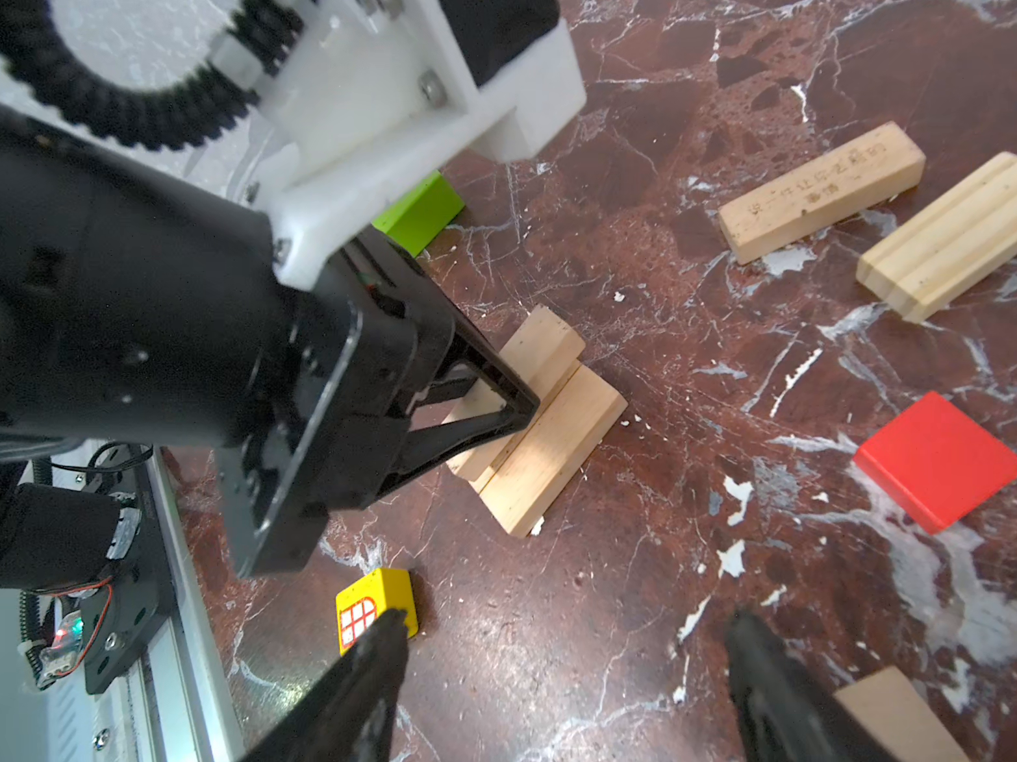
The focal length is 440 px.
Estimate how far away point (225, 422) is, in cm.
9.8
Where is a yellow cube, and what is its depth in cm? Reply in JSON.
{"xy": [380, 591], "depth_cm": 20.1}
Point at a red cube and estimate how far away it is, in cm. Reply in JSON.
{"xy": [934, 459], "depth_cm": 13.7}
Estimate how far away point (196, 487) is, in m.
0.335
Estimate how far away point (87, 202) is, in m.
0.077
